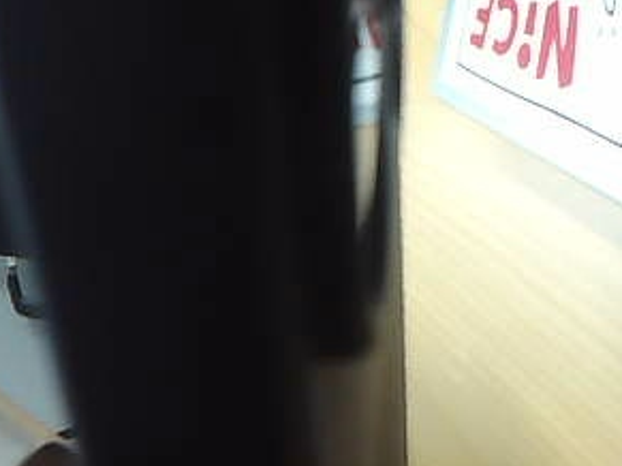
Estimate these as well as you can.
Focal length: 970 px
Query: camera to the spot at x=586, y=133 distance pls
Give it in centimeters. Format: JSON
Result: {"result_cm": 19.3}
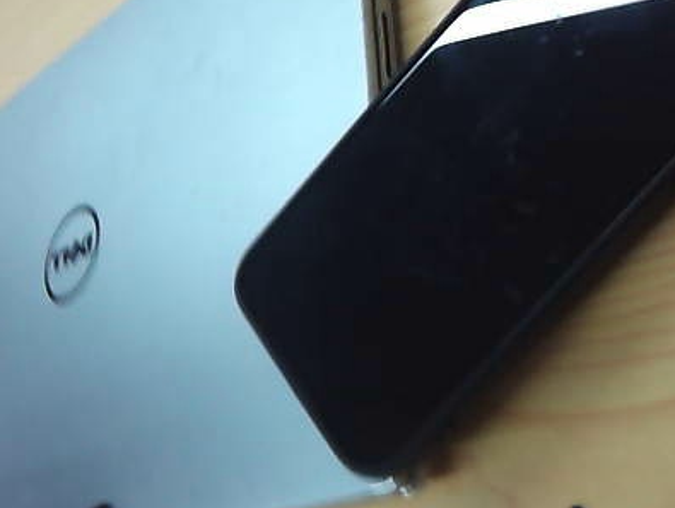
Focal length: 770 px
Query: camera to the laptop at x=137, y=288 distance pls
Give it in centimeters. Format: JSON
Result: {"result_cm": 28.9}
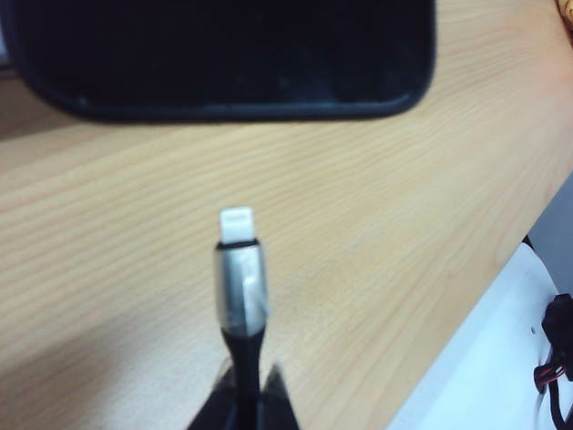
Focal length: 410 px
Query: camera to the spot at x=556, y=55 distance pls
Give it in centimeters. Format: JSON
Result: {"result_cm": 58.5}
